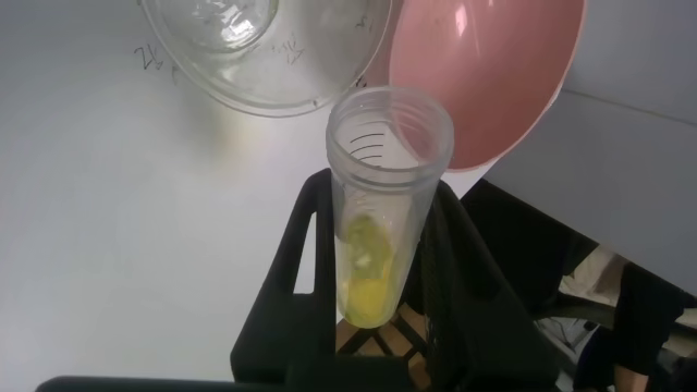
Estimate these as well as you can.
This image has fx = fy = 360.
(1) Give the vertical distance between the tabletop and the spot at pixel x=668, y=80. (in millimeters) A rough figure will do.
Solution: roughly 92 mm
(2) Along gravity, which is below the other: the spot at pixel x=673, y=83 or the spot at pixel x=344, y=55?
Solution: the spot at pixel x=344, y=55
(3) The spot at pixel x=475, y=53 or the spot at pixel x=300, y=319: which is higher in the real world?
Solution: the spot at pixel x=300, y=319
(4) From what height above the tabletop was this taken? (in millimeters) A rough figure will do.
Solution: roughly 221 mm
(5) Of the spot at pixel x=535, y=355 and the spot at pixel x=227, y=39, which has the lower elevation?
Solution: the spot at pixel x=227, y=39
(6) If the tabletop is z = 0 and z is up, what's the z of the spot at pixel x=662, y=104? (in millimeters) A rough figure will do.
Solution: roughly 90 mm
